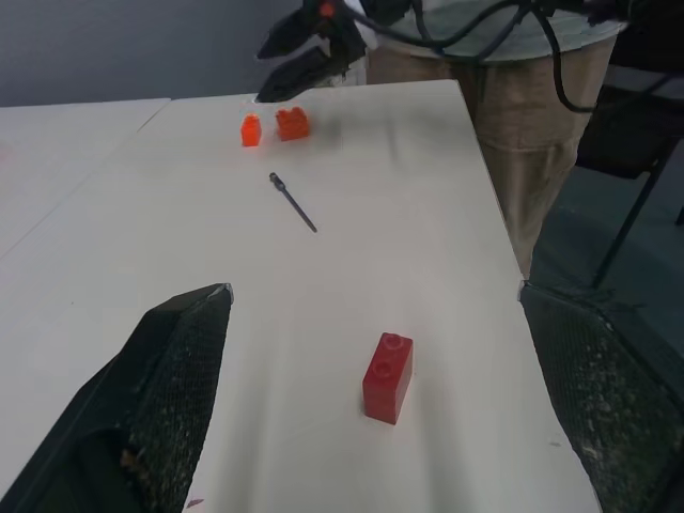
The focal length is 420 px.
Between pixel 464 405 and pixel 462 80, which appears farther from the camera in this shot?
pixel 462 80

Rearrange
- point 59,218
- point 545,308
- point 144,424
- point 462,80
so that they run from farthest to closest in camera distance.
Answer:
point 462,80
point 59,218
point 545,308
point 144,424

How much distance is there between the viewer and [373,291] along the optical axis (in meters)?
0.262

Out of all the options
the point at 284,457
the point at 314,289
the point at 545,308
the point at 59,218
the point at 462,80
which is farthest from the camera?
the point at 462,80

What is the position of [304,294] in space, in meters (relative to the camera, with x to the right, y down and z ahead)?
(-0.024, 0.023, 0.264)

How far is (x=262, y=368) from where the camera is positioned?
224 millimetres

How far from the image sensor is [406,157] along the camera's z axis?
0.395 meters

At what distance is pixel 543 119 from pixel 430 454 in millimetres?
620

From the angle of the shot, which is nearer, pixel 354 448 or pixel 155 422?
pixel 155 422

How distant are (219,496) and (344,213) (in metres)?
0.213

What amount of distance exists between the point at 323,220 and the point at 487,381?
172 millimetres

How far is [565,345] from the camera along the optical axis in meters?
0.082

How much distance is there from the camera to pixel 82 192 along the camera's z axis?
0.398m

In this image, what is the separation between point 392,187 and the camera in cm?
35.5

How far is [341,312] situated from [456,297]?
0.227 feet

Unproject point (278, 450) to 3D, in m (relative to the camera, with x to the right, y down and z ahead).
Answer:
(-0.029, 0.087, 0.190)

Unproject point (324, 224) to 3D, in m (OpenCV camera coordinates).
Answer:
(-0.014, -0.025, 0.321)

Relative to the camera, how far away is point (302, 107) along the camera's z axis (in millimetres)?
510

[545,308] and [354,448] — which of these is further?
[354,448]

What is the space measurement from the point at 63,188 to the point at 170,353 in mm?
425

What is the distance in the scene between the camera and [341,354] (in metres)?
0.227

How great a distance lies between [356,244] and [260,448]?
15.4 cm

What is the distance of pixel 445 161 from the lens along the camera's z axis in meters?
0.382
